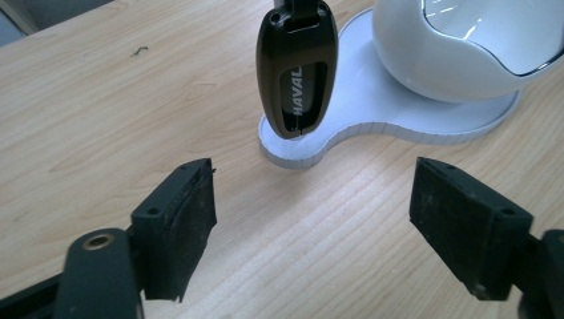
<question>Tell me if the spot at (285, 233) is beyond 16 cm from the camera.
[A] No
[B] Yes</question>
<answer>B</answer>
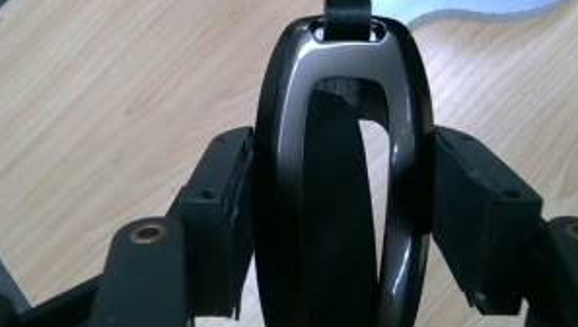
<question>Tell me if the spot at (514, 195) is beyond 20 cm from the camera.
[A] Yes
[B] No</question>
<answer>B</answer>
